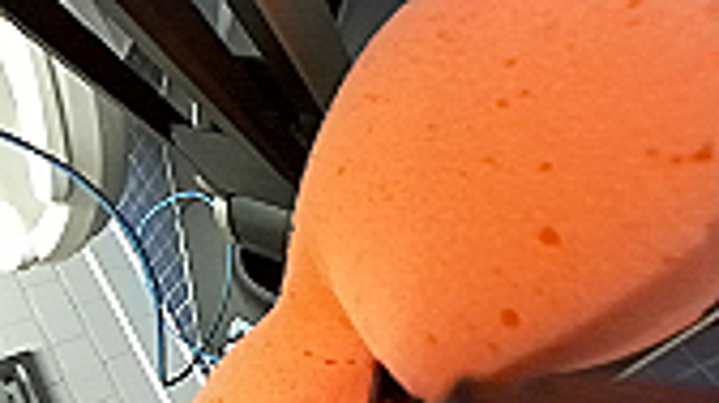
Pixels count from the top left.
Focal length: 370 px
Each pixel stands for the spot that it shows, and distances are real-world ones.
Between pixel [211, 315] and pixel [250, 302], what's the distance? Roughly is fine. Approximately 69mm
For this image, determine the depth of pixel [220, 246]. Roughly is fine. Approximately 454mm
What is the depth value of pixel [177, 40]? Roughly is fine. Approximately 128mm
please estimate depth for pixel [250, 302]
Roughly is fine. Approximately 425mm
How much is the distance from pixel [220, 246] to pixel [177, 40]? Roughly is fine. Approximately 357mm
I'm trying to figure out if pixel [53, 203] or pixel [258, 122] is closer to the camera. Which? Pixel [258, 122]
Which is the far one, pixel [100, 293] or pixel [211, 315]? Pixel [100, 293]
Compute the norm of the vector from pixel [100, 293] to pixel [258, 122]. Roughly is fine. Approximately 1112mm
